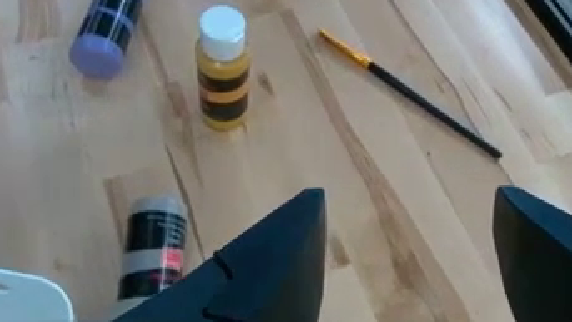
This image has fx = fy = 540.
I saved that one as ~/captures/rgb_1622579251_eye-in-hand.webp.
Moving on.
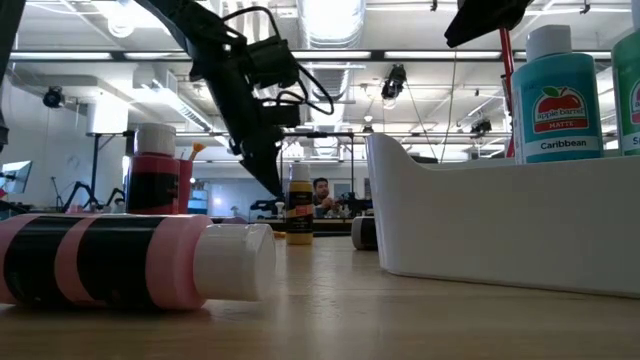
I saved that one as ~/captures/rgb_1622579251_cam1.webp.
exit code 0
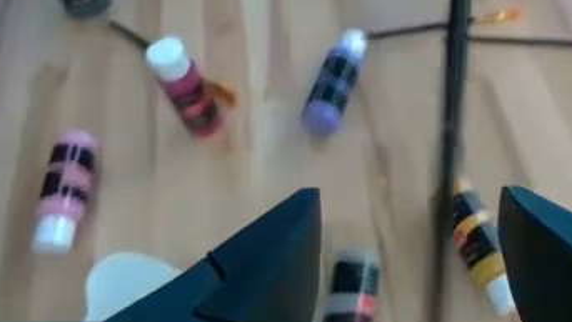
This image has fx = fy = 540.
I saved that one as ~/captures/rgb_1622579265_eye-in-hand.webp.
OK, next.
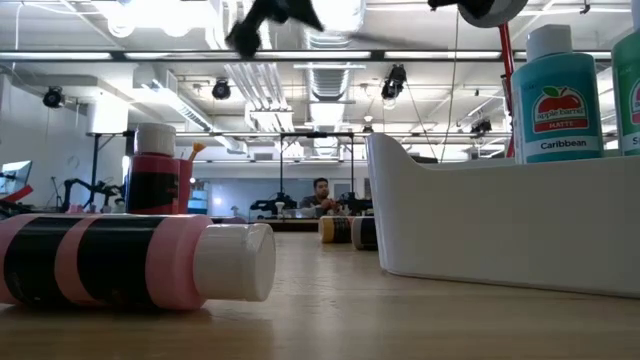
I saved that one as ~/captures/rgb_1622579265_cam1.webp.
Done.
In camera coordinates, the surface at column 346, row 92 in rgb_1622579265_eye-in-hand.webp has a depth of 46.1 cm.
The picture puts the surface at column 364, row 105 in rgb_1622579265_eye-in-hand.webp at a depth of 48.1 cm.
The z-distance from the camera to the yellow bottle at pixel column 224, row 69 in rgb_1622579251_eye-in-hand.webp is 34.3 cm.
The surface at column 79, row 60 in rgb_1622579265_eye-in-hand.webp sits 57.2 cm from the camera.
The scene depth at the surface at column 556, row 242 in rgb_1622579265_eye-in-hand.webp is 7.7 cm.
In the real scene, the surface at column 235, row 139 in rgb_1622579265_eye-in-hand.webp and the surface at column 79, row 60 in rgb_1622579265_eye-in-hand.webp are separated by 19.8 cm, point to point.
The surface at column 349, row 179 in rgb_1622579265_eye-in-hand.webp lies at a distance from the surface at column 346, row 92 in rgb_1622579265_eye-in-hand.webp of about 7.4 cm.
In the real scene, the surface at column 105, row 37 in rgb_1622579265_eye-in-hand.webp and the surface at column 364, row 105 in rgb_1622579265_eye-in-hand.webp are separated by 28.3 cm, point to point.
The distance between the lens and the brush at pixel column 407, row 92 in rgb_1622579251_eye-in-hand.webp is 42.8 cm.
